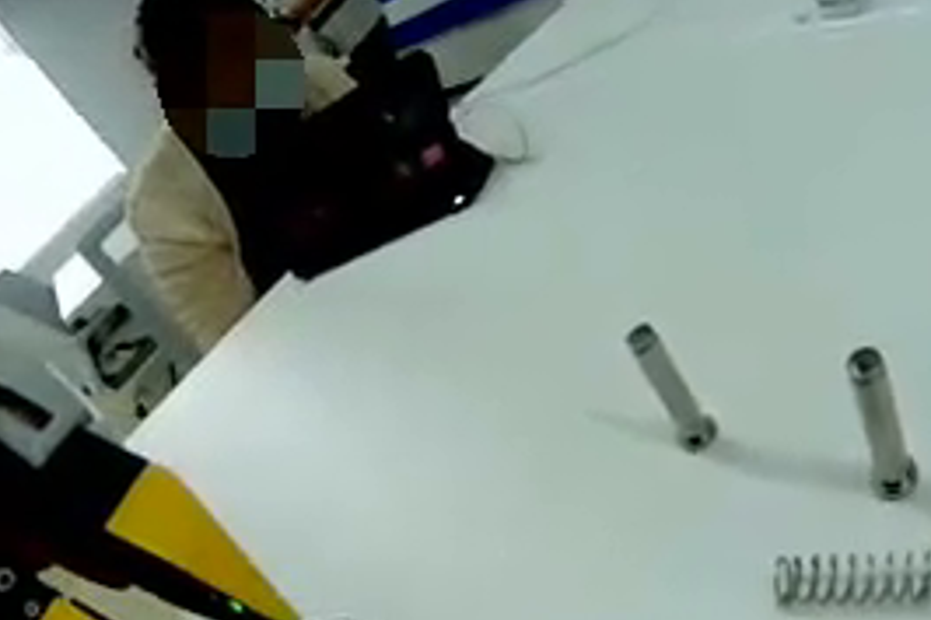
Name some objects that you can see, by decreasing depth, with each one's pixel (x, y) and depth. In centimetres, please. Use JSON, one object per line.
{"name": "metal pin", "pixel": [694, 429], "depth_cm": 25.9}
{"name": "metal pin", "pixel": [894, 471], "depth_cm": 18.2}

